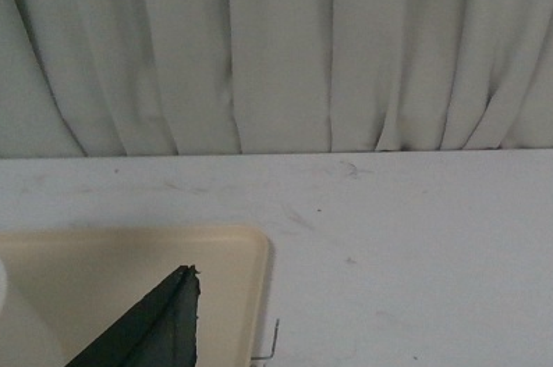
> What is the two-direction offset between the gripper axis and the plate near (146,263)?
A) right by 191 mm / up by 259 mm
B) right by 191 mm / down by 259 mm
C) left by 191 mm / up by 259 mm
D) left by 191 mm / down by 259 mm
D
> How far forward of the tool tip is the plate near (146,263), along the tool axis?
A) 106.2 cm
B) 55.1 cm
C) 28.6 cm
C
